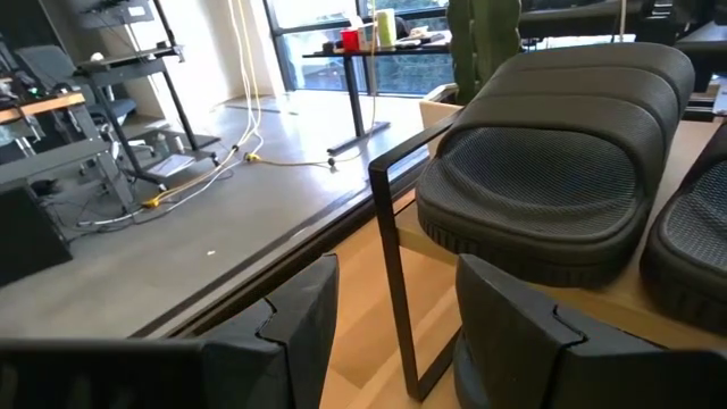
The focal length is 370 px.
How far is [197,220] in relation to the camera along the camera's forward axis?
2.382m

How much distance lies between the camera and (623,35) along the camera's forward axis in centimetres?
89.3

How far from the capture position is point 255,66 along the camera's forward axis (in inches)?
176.24

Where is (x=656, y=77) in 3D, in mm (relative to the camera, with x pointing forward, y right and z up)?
(149, 119, 53)

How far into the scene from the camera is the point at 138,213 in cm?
260.4

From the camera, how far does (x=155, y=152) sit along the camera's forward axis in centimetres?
346.3

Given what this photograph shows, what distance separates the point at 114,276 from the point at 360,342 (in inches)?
84.57

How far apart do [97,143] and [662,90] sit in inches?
120.75

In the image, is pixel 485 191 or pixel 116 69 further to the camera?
pixel 116 69

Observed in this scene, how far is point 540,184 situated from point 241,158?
336.4 cm

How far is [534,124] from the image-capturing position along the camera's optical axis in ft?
0.491

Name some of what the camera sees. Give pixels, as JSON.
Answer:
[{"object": "desk", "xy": [392, 50]}]

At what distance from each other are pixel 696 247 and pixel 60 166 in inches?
114.98

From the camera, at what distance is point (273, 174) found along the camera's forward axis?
290.1 centimetres

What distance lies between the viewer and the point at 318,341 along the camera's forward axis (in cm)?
7.1

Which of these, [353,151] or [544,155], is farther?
[353,151]

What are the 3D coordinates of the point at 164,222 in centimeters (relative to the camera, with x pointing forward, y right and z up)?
(242.4, -134.4, -9.6)

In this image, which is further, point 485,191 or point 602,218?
point 485,191
